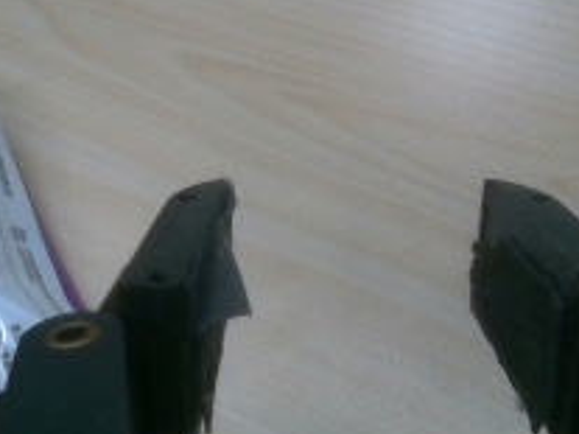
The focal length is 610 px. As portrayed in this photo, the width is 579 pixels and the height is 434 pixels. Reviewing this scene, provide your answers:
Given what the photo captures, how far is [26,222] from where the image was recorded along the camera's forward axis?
0.597 feet

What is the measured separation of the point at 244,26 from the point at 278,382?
0.149 m

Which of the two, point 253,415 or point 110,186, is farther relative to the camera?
point 110,186

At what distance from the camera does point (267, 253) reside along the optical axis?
190mm

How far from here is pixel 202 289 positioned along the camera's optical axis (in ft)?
0.262

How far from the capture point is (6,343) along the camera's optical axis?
149 millimetres

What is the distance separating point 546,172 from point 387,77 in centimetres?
6.8

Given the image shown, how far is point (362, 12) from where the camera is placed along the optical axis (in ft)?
0.825

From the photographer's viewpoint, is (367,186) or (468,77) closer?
(367,186)

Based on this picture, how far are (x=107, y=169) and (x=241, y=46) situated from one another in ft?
0.248

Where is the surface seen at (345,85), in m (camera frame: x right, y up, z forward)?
(0.021, 0.050, 0.228)

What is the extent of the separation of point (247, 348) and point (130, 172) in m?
0.077

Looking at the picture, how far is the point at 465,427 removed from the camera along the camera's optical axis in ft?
0.523

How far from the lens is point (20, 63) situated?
243mm

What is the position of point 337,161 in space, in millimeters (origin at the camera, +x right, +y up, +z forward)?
(16, 19, 209)

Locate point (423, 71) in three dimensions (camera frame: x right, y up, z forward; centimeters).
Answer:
(5.2, 5.6, 23.1)

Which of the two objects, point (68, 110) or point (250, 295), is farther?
point (68, 110)

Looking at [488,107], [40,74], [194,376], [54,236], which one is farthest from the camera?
[40,74]

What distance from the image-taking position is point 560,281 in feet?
0.245

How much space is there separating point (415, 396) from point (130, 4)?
0.199m

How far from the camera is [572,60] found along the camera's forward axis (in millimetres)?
231

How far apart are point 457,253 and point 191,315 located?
129 mm

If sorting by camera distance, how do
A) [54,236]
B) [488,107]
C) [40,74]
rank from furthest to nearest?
[40,74] → [488,107] → [54,236]
